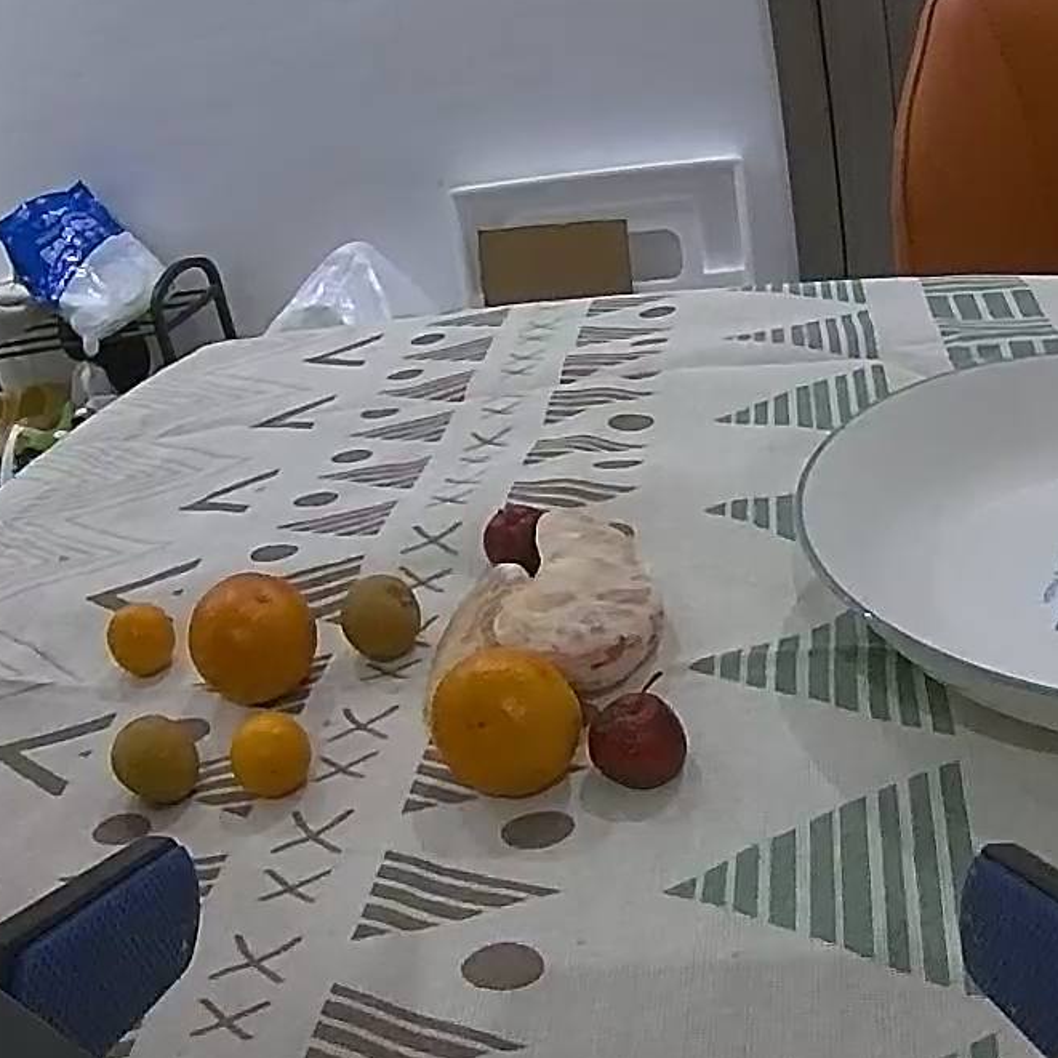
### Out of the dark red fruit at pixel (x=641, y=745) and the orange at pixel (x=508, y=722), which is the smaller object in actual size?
the dark red fruit

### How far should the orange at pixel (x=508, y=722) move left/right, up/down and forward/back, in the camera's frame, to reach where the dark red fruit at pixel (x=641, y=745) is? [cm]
3.4 cm to the right, 0.6 cm down and 0.0 cm back

